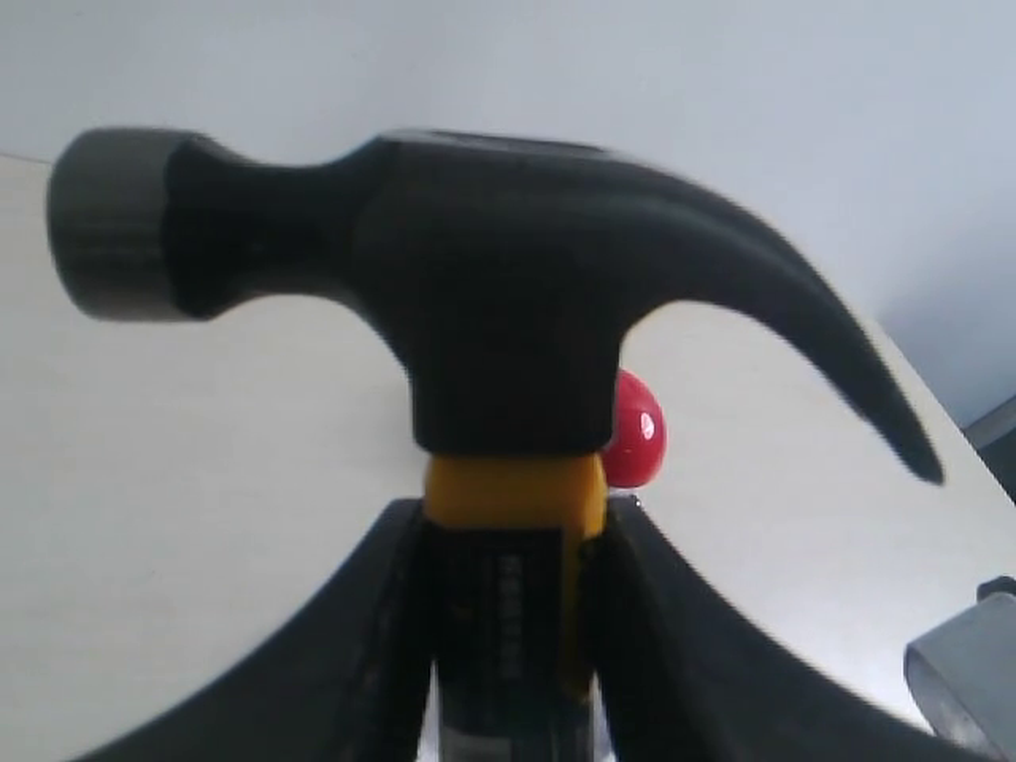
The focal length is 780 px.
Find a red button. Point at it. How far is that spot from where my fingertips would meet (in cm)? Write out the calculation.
Where the fingertips would meet: at (515, 554), depth ≈ 12.0 cm
Red button: at (635, 434), depth ≈ 47.8 cm
Forward = object depth - fingertip depth = 47.8 - 12.0 = 35.8 cm
Right of the fingertips ≈ 7.8 cm
Down from the fingertips ≈ 2.2 cm
Total distance = √(forward² + right² + down²) = √(35.8² + 7.8² + 2.2²) = 36.7 cm
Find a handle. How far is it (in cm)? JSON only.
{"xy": [513, 510], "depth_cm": 9.5}
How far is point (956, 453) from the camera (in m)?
0.830
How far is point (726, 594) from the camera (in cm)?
51.7
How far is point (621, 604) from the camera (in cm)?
9.4
